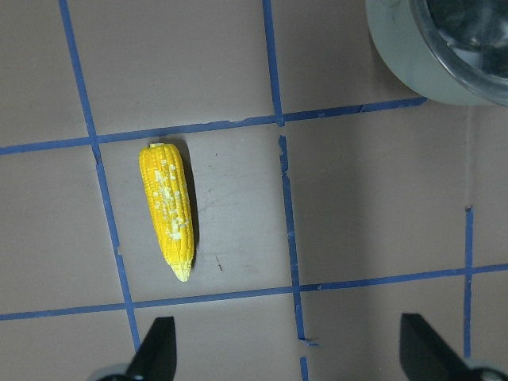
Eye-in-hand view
the corn seen at (161, 168) end-to-end length:
18 centimeters
the corn seen at (161, 168)_width:
5 centimeters
d(the lid seen at (471, 28), the corn seen at (161, 168)):
37 centimeters
sensor-to-corn seen at (161, 168) distance:
43 centimeters
camera-to-lid seen at (471, 28) distance:
39 centimeters
